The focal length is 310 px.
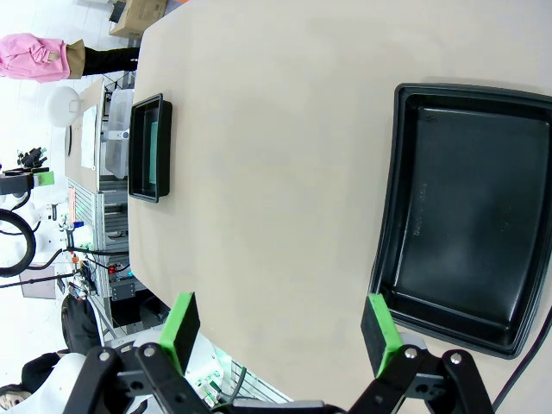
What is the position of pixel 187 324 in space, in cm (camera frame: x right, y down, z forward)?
(-3.5, 4.3, 11.4)

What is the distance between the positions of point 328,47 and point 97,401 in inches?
13.09

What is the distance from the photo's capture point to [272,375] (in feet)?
1.261

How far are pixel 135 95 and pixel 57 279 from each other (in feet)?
7.803

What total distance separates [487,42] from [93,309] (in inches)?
76.47

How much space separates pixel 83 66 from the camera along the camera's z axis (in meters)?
1.905

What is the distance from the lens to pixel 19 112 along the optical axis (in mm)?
2021

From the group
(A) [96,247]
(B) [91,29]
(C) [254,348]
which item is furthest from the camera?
(B) [91,29]

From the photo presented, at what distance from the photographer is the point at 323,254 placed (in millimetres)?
314

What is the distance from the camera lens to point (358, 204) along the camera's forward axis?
0.282m

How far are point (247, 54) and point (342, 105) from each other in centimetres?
16.7

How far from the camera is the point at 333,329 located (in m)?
0.312

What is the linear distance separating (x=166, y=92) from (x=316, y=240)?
0.401 meters

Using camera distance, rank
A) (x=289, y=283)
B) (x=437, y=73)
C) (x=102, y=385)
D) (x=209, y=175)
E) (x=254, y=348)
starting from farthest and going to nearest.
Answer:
(x=209, y=175) > (x=254, y=348) > (x=289, y=283) > (x=437, y=73) > (x=102, y=385)

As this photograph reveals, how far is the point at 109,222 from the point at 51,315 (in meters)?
1.398

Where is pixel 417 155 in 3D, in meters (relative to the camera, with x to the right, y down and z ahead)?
(0.118, -0.050, 0.236)

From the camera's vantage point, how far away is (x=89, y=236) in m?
1.482

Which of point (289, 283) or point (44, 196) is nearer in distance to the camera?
point (289, 283)

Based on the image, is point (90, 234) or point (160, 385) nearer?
point (160, 385)

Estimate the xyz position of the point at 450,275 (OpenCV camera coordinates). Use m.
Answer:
(0.145, 0.050, 0.224)

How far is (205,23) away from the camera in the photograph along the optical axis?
423mm

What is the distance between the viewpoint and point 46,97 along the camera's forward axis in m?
2.204
